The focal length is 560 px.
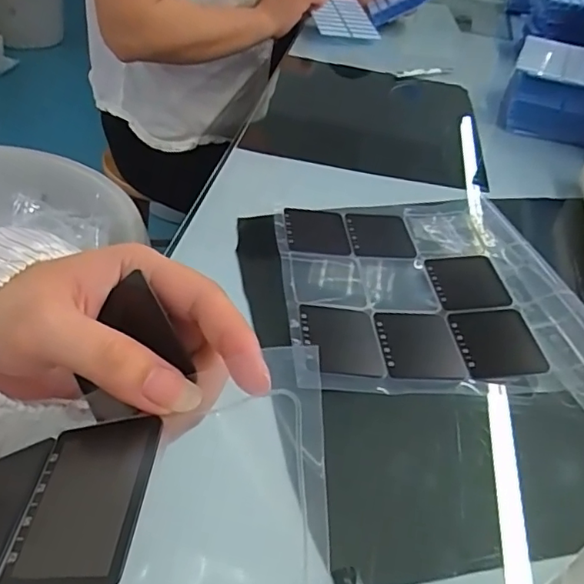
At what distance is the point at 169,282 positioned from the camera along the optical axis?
211mm

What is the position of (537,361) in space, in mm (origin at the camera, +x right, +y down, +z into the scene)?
(155, 44, 363)

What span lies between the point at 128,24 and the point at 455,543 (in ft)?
2.168

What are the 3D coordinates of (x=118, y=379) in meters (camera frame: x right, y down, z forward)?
(-0.060, 0.030, 0.192)

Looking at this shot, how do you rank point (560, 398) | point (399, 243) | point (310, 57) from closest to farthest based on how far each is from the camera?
1. point (560, 398)
2. point (399, 243)
3. point (310, 57)

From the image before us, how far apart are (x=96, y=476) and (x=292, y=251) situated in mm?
237

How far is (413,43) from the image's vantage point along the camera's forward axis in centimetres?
86.5

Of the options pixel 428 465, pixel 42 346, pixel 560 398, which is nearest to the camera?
pixel 42 346

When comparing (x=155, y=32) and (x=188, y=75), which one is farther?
(x=188, y=75)

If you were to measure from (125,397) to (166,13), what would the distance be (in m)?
0.623

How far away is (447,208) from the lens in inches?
19.68

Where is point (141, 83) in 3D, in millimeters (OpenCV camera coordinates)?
(-235, -326, 851)

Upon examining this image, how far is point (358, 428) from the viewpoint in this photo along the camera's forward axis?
1.038 ft

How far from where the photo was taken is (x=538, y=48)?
0.664 m

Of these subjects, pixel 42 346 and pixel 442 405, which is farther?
pixel 442 405

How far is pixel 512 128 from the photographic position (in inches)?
24.84

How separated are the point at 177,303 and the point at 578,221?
0.460 m

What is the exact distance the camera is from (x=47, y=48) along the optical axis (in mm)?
2253

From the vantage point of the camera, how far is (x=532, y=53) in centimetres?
67.3

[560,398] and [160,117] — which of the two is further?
[160,117]

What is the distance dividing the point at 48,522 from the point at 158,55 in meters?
0.638

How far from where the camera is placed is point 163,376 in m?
0.197

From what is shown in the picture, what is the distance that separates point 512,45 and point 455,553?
86.3cm
